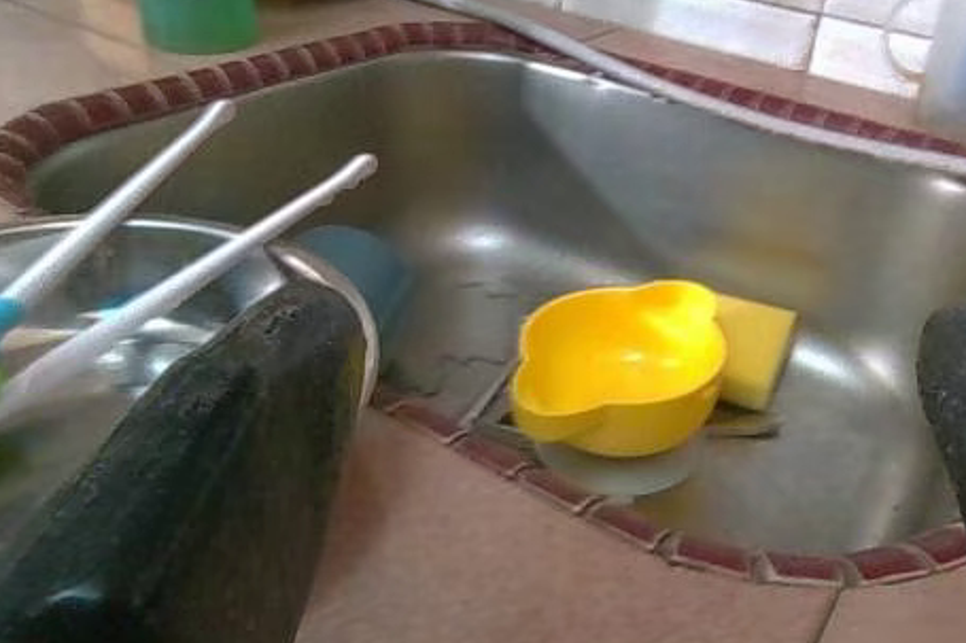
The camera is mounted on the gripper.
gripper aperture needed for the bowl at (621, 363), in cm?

10.2 cm

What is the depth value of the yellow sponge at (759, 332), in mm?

Roughly 511 mm from the viewpoint.

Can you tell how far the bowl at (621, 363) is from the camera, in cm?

Roughly 47.1 cm from the viewpoint.

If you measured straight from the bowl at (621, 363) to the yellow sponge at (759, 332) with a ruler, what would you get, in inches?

Roughly 3.7 in in a straight line.

